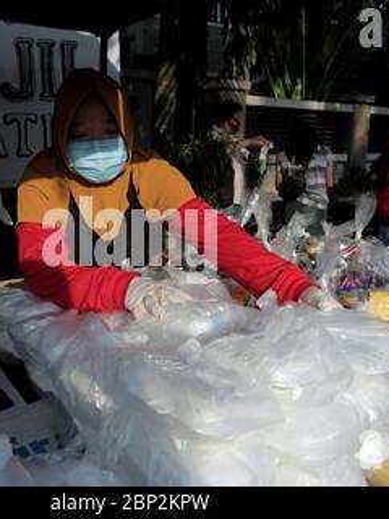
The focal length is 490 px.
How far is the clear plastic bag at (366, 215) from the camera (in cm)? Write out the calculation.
Opposite edges: (365, 192), (360, 238)
True size ≈ 19.8 cm
Size in the image = √((365 - 360)² + (238 - 192)²) = 46 px
Distance from the camera = focal length · true size / size in the image = 490 · 19.8 / 46 = 210.9 cm
